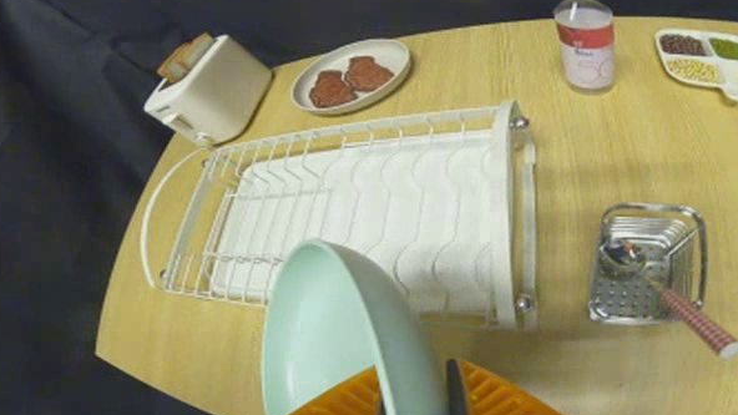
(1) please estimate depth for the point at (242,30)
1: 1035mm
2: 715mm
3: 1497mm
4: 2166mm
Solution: 2
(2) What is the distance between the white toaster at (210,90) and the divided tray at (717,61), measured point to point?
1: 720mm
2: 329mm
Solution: 1
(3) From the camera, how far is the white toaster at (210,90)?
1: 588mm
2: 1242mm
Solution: 1
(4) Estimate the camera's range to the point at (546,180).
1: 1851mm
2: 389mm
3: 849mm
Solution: 2
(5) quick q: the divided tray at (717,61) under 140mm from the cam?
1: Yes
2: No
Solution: 2
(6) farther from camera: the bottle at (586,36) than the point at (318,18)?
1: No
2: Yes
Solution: 1
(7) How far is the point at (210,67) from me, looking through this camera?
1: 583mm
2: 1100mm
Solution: 1
